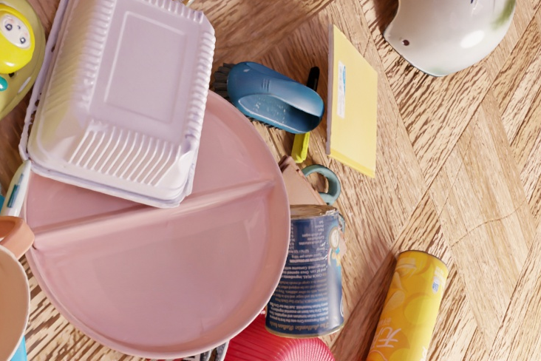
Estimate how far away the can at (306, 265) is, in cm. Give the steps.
Opposite edges: (307, 204), (304, 337)
Actual span parallel to the image plane ≈ 12.5 cm
Apparent span = √((307 − 304)² + (337 − 204)²) = 133 px
Focal length ≈ 680 px
Depth = focal length × actual span / apparent span = 680 × 12.5 / 133 = 63.9 cm
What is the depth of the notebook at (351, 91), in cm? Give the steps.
Opposite edges: (333, 24), (374, 176)
Actual span parallel to the image plane ≈ 18.8 cm
Apparent span = √((374 − 333)² + (176 − 24)²) = 157 px
Depth = focal length × actual span / apparent span = 680 × 18.8 / 157 = 81.4 cm
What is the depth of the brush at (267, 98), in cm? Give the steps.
Opposite edges: (211, 89), (322, 99)
Actual span parallel to the image plane ≈ 11.6 cm
Apparent span = √((322 − 211)² + (99 − 89)²) = 111 px
Depth = focal length × actual span / apparent span = 680 × 11.6 / 111 = 71.1 cm
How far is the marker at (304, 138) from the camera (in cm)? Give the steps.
Opposite edges: (313, 66), (297, 163)
Actual span parallel to the image plane ≈ 11.4 cm
Apparent span = √((313 − 297)² + (163 − 66)²) = 98 px
Depth = focal length × actual span / apparent span = 680 × 11.4 / 98 = 79.1 cm
